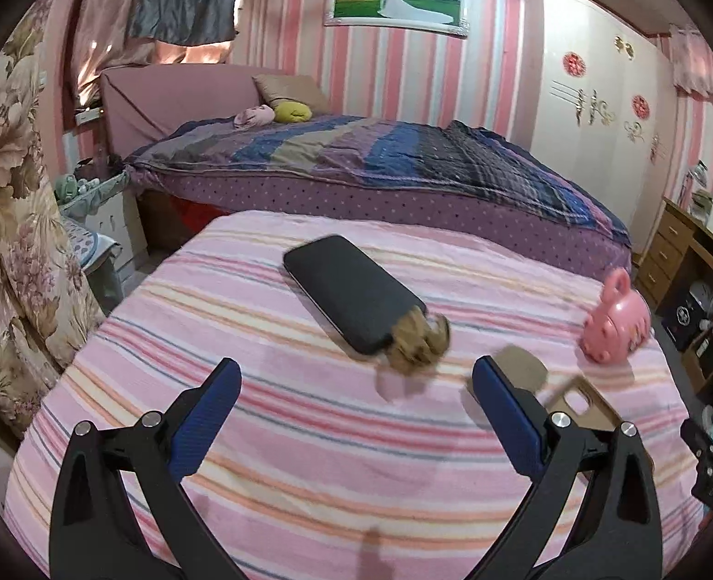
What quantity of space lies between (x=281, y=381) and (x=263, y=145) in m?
0.947

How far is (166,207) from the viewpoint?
0.987 meters

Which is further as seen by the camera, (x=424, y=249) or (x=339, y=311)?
(x=424, y=249)

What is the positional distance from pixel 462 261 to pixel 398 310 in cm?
12.6

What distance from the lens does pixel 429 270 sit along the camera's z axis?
0.309m

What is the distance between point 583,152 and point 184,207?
259.1cm

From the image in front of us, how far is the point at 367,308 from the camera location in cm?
25.2

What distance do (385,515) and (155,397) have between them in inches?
7.21

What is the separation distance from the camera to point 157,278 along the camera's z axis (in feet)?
0.902

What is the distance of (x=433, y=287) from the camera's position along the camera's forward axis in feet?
0.959

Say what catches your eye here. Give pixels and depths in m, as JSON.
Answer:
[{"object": "crumpled brown wad", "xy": [420, 343], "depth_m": 0.195}, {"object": "pink striped bed", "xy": [309, 449], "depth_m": 0.163}, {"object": "dark plaid quilt", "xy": [378, 168], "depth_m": 0.760}, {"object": "black phone", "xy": [351, 292], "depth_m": 0.264}]

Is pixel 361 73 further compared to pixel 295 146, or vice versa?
pixel 361 73

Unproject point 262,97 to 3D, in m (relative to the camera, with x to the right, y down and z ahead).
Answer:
(-0.782, -1.586, 1.863)

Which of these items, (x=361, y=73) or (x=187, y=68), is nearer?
(x=187, y=68)

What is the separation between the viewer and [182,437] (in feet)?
0.203

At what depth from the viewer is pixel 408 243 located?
0.343m

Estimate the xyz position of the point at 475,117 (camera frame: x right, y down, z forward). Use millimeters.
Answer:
(1089, -1556, 2082)

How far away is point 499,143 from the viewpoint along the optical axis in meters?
1.655
